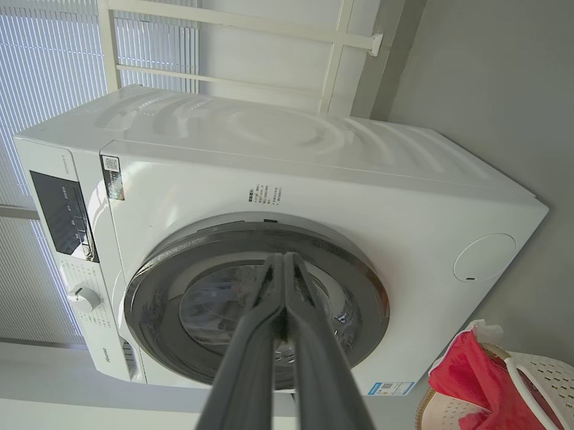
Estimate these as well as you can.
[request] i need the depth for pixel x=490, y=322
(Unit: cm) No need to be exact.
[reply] 55cm
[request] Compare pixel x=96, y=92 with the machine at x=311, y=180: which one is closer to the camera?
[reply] The machine at x=311, y=180
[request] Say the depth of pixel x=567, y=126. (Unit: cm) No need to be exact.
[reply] 44cm
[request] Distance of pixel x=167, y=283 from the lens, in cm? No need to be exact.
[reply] 45cm
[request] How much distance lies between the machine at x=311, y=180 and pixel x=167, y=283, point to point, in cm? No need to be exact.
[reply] 28cm
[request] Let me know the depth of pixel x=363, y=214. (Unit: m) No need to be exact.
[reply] 0.43m
